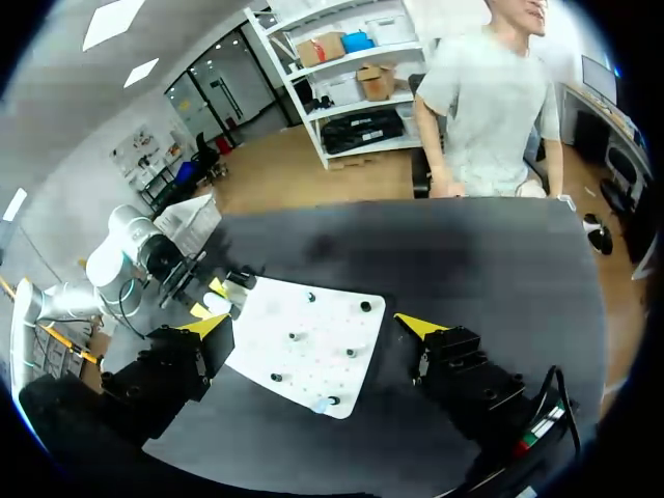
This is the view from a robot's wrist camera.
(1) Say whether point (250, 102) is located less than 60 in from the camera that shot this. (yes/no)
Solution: No
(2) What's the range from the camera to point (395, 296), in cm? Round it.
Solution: Approximately 27 cm
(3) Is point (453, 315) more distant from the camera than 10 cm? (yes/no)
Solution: Yes
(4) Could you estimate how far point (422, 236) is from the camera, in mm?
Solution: Approximately 307 mm
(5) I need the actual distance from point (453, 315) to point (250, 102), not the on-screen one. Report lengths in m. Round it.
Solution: Approximately 4.35 m
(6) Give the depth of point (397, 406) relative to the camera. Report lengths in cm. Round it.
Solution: Approximately 17 cm
